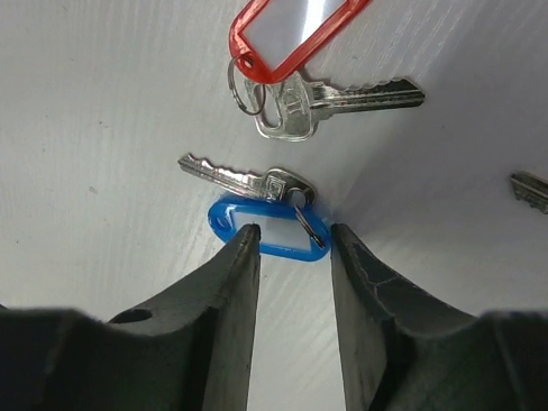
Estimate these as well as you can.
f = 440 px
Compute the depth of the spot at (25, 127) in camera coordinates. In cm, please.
19.2 cm
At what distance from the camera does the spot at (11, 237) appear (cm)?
24.9 cm
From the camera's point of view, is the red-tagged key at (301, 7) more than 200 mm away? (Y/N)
N
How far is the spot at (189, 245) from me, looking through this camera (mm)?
189 mm
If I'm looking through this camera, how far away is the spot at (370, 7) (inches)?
4.2 in
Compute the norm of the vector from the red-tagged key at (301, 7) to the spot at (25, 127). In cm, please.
14.0 cm
